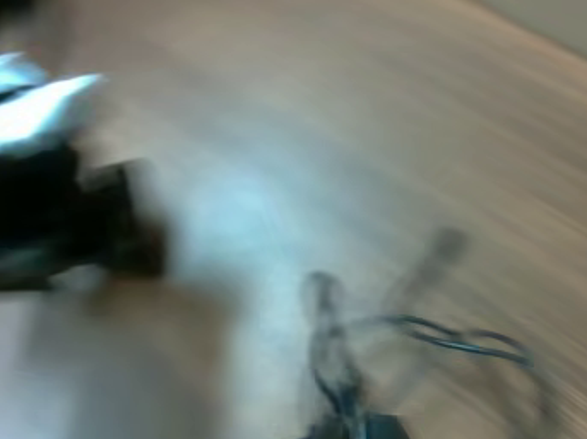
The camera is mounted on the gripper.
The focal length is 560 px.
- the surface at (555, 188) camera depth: 368 millimetres
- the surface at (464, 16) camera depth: 464 millimetres
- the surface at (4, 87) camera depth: 312 millimetres
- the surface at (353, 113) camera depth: 432 millimetres
